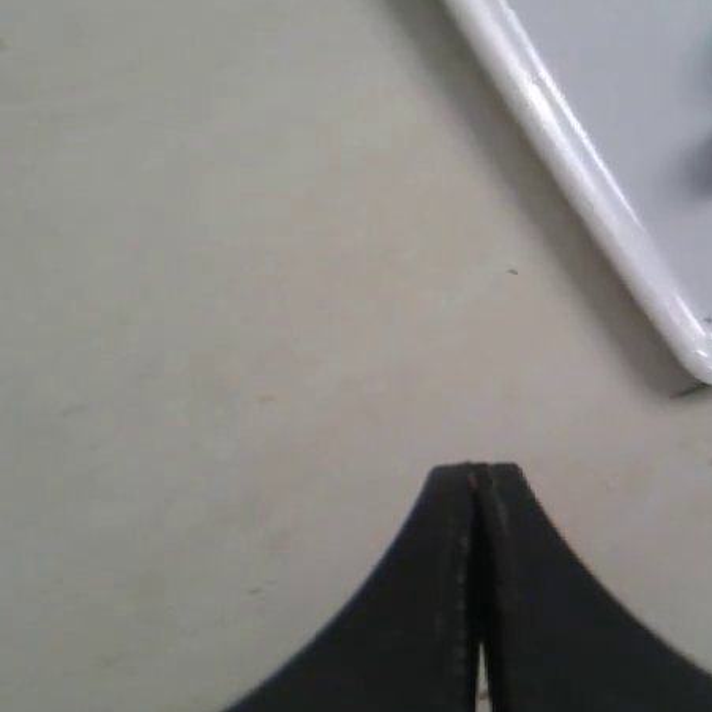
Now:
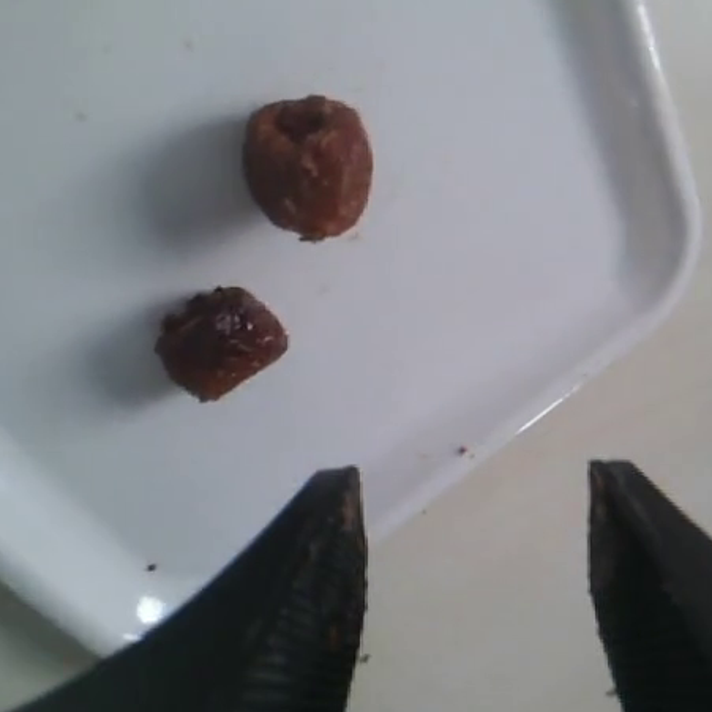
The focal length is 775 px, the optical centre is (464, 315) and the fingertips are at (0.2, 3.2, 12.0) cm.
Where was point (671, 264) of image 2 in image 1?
out of view
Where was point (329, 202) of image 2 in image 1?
out of view
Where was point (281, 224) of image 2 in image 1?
out of view
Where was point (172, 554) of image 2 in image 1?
out of view
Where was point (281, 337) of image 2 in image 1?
out of view
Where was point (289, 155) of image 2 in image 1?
out of view
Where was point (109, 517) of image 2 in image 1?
[690, 276]
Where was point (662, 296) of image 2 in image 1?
out of view
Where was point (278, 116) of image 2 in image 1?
out of view
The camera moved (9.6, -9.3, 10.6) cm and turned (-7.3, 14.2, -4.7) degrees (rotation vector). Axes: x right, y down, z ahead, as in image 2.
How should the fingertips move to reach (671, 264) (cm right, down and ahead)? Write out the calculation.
In image 1: out of view, so can't triangulate
Depth ≈ 23.3 cm
Right of the camera = (x - centre x) × depth / focal length = (671 - 464) × 23.3 / 775 = 6.2 cm
Down from the camera = (y - centre y) × depth / focal length = (264 - 315) × 23.3 / 775 = -1.5 cm
Offset = (right, down, depth) - fingertips = (6.2, -1.5, 23.3) - (0.2, 3.2, 12.0) = (6.0, -4.7, 11.3) cm
If I closed now, would that point be between the fingertips? no
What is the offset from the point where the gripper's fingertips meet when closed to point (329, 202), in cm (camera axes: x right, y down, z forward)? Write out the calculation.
In image 1: out of view, so can't triangulate
Depth ≈ 15.4 cm
Right of the camera = (x - centre x) × depth / focal length = (329 - 464) × 15.4 / 775 = -2.7 cm
Down from the camera = (y - centre y) × depth / focal length = (202 - 315) × 15.4 / 775 = -2.2 cm
Offset = (right, down, depth) - fingertips = (-2.7, -2.2, 15.4) - (0.2, 3.2, 12.0) = (-2.9, -5.4, 3.4) cm
If I closed now, would that point be between the fingertips? no
